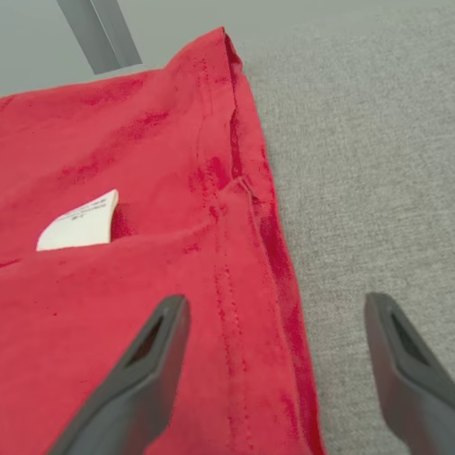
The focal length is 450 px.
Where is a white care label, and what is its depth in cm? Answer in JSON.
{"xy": [82, 228], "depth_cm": 16.9}
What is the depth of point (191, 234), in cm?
15.1
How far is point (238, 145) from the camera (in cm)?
19.4
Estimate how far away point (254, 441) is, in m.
0.11
